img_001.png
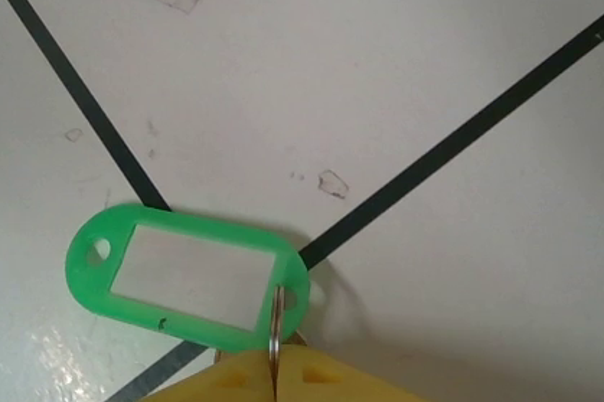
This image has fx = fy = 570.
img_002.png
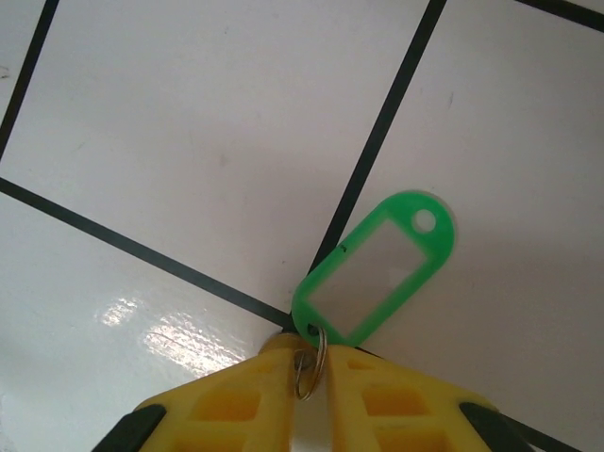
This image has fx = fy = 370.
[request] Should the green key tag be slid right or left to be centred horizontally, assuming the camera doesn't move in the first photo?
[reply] right
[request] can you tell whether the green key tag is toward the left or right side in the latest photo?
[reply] right
